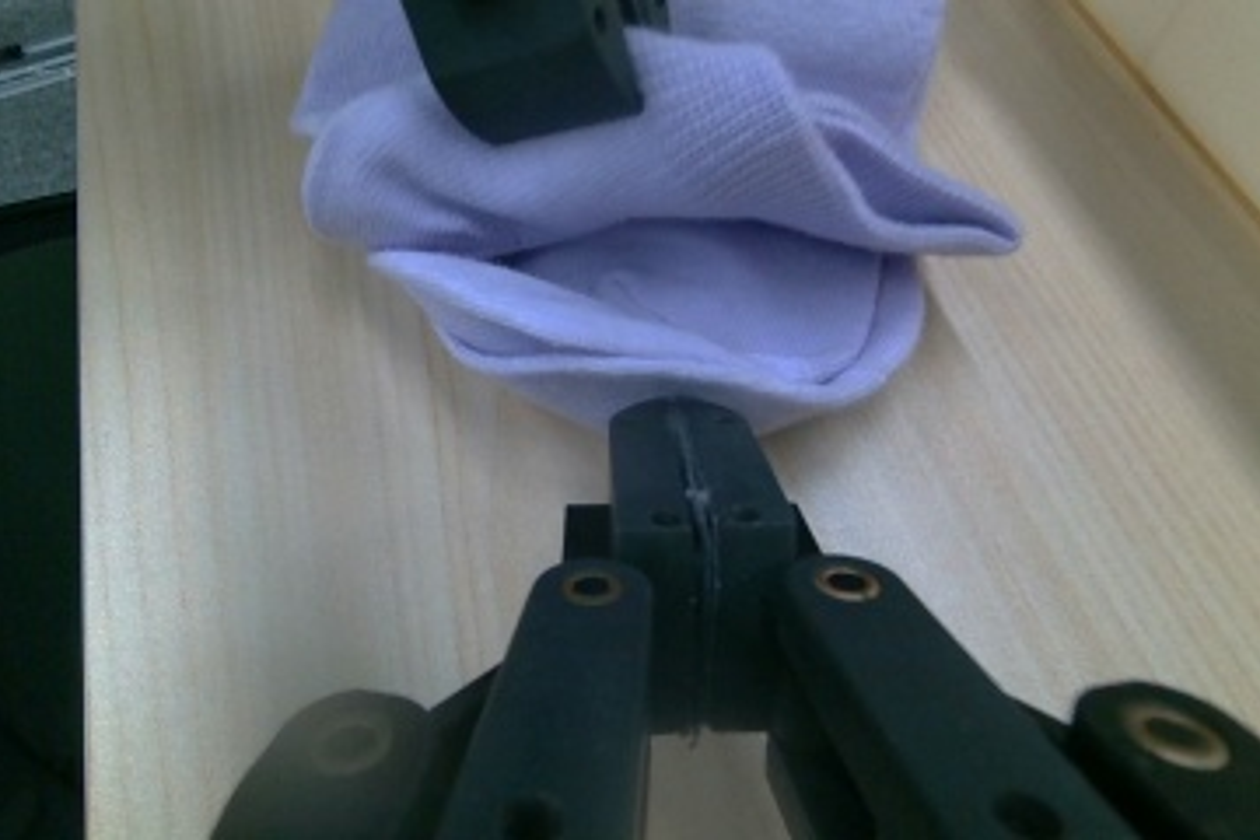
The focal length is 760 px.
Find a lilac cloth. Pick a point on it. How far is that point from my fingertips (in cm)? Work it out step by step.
Where the fingertips would meet: pixel (664, 463), depth ≈ 11.2 cm
Lilac cloth: pixel (663, 253), depth ≈ 11.3 cm
Ahead = object depth - fingertip depth = 11.3 - 11.2 = 0.1 cm
Right of the fingertips ≈ 0.0 cm
Down from the fingertips ≈ -3.1 cm
Total distance = √(ahead² + right² + down²) = √(0.1² + 0.0² + (-3.1)²) = 3.1 cm
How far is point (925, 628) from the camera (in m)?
0.06
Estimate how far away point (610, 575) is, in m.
0.07
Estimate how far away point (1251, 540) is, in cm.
10.6
